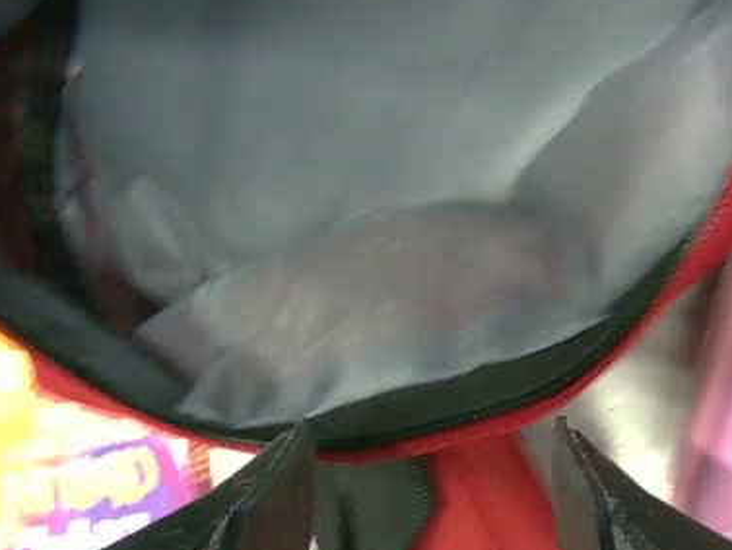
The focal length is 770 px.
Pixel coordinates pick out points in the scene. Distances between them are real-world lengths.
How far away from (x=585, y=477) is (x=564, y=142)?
0.095 metres

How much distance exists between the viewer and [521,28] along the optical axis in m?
0.195

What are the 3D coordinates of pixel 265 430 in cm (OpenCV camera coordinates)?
(-2.4, 3.7, 18.5)

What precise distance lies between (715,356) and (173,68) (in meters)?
0.189

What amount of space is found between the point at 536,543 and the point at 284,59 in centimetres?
15.8

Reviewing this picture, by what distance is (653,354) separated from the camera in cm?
20.2

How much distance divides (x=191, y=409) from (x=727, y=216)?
13.3cm

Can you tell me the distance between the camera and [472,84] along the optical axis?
20.4 cm

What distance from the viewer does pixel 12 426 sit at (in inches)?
13.66

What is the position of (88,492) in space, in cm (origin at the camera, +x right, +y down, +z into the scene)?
(-11.4, 9.0, 32.2)

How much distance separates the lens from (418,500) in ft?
0.667

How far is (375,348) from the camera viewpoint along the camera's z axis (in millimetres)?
183

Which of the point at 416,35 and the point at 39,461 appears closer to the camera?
the point at 416,35

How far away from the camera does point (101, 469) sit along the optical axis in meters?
0.319

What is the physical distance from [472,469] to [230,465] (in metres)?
0.126

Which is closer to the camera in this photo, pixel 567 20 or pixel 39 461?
pixel 567 20

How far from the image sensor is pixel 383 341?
0.183 m

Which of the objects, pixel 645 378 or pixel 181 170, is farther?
pixel 181 170

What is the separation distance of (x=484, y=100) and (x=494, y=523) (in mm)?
112

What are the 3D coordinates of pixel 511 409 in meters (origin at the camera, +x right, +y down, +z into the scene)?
(0.031, 0.028, 0.158)

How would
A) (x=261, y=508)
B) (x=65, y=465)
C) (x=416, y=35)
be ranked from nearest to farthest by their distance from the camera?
(x=261, y=508) < (x=416, y=35) < (x=65, y=465)

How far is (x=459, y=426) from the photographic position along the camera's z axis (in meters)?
0.163

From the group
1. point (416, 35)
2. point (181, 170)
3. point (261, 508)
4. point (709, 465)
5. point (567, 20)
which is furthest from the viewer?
point (181, 170)
